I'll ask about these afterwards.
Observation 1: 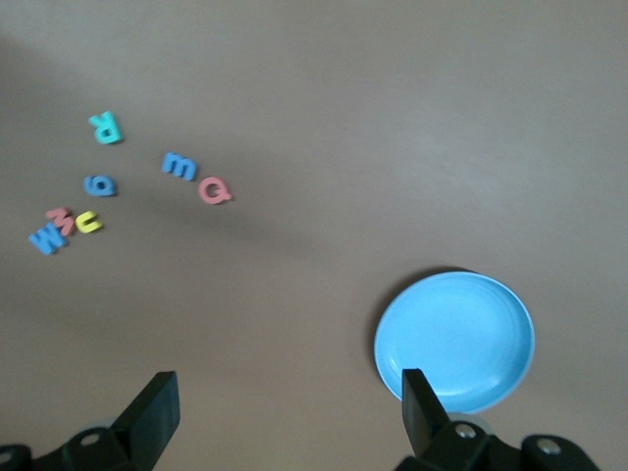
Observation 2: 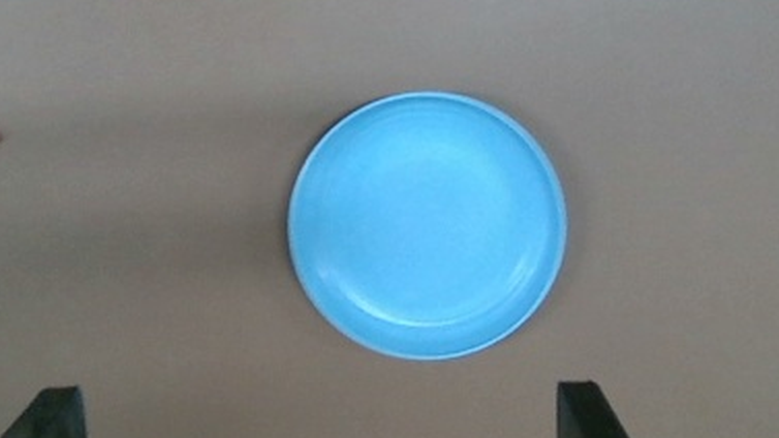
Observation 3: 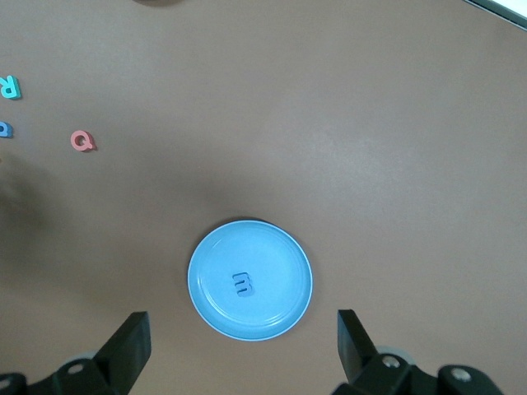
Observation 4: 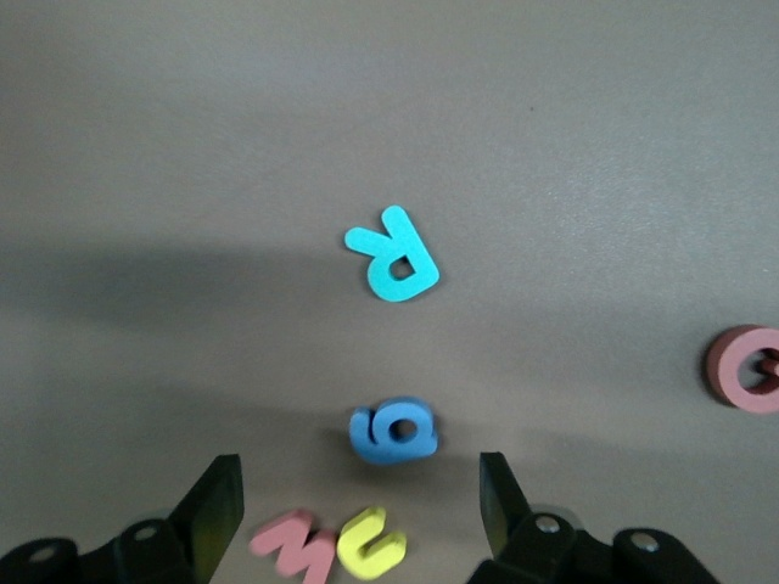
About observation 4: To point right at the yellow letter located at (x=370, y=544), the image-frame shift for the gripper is down.
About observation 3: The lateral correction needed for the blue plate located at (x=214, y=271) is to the left.
